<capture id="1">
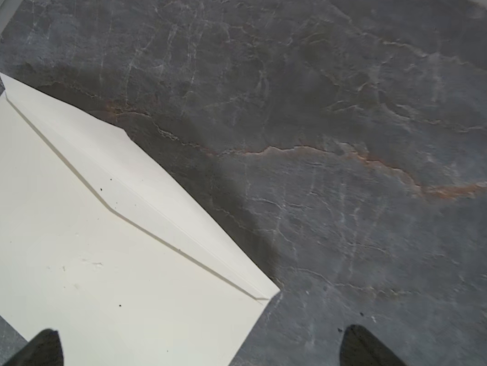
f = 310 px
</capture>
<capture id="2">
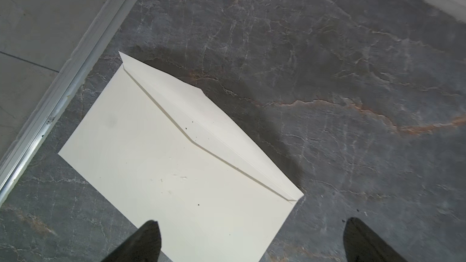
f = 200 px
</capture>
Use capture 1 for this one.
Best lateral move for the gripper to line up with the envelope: left.
